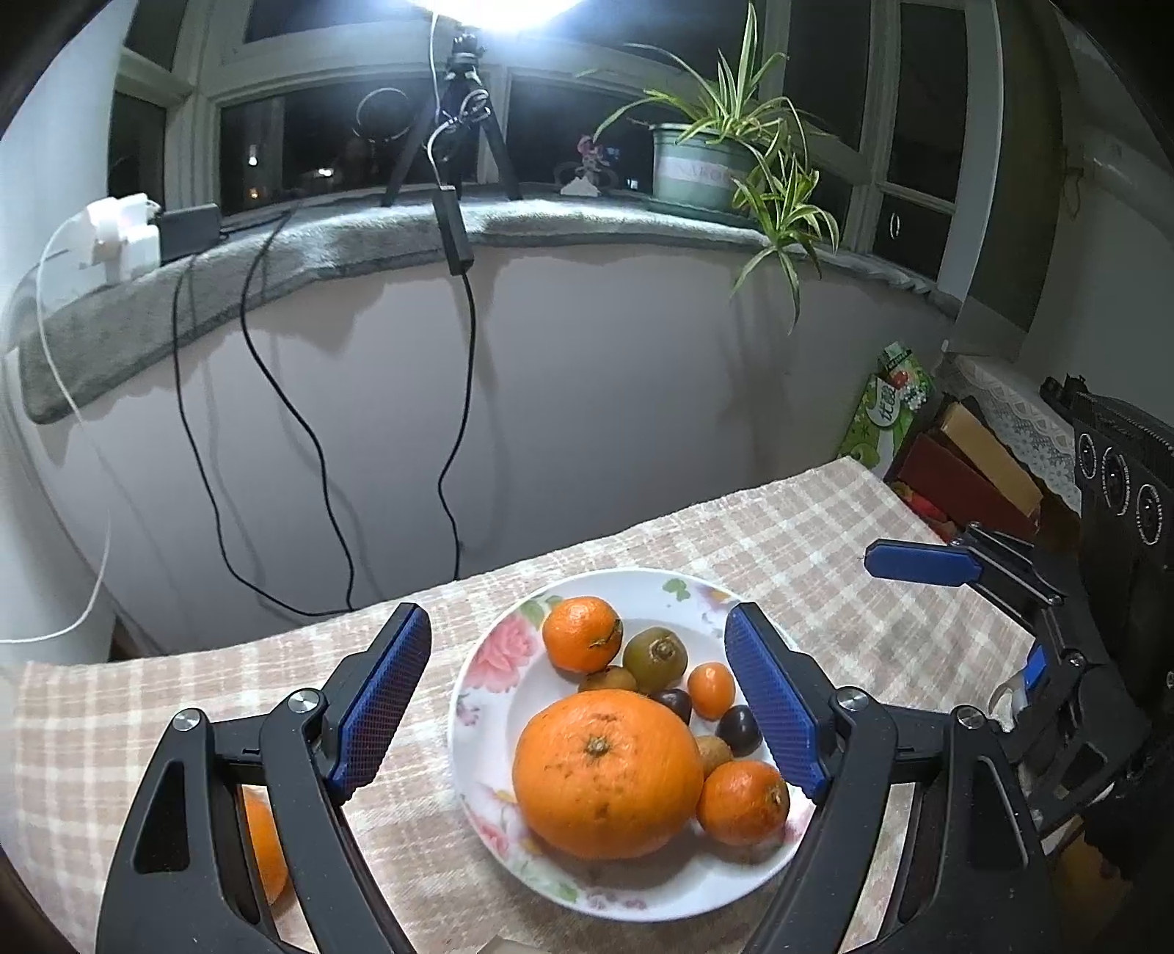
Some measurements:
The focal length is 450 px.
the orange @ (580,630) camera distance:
19.4 cm.
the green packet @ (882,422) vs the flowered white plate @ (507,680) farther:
The green packet.
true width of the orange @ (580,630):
3.7 cm.
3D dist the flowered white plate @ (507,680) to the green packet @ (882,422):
80.7 cm.
